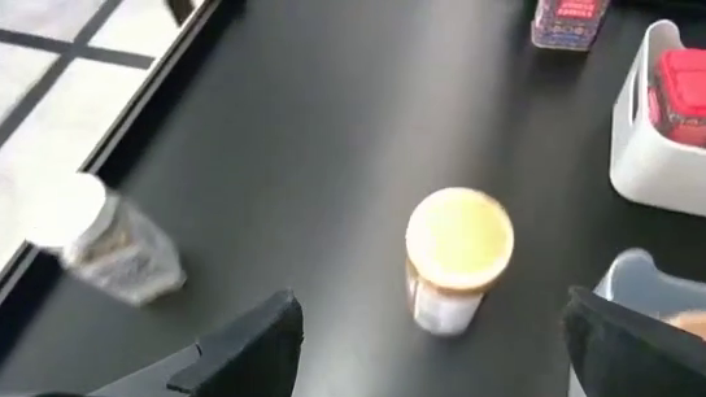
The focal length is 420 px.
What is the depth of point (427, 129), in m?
0.408
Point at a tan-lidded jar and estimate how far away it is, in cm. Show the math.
Location: (460, 227)
Endpoints: (408, 261), (508, 261)
Size in the image = 508 - 408 = 100 px
Real size ≈ 5.2 cm
Distance from the camera = focal length * real size / size in the image = 420 * 5.2 / 100 = 21.8 cm
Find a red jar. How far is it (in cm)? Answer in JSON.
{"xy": [702, 108], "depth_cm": 30.4}
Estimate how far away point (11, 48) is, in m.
1.809
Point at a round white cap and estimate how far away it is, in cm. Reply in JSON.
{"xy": [68, 201], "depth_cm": 25.2}
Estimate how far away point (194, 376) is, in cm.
6.2
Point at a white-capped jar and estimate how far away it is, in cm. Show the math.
Location: (113, 248)
Endpoints: (80, 278), (134, 205)
Size in the image = sqrt((134 - 80)^2 + (278 - 205)^2) = 91 px
Real size ≈ 5.7 cm
Distance from the camera = focal length * real size / size in the image = 420 * 5.7 / 91 = 26.3 cm
